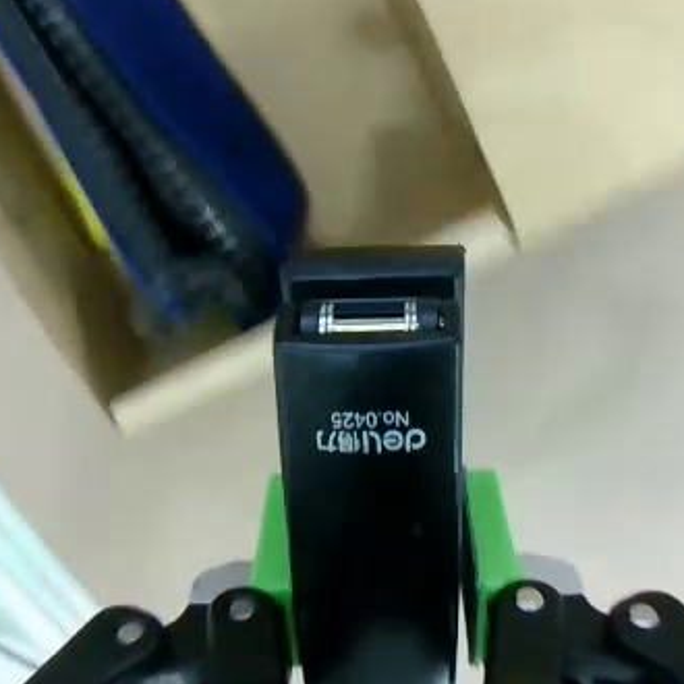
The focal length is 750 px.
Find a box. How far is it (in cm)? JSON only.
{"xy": [336, 44], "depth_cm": 32.4}
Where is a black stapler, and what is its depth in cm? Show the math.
Pixel: (369, 394)
Edge pixels: (285, 506), (466, 503)
Span in pixels = sqrt((466 - 285)**2 + (506 - 503)**2) = 181 px
Actual span ~ 2.6 cm
Distance from the camera = focal length * actual span / span in pixels = 750 * 2.6 / 181 = 10.8 cm
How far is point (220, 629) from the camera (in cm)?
9.8
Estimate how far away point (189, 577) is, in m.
0.435
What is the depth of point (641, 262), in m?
0.375
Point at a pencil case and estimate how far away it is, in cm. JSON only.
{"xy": [104, 104], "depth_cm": 22.7}
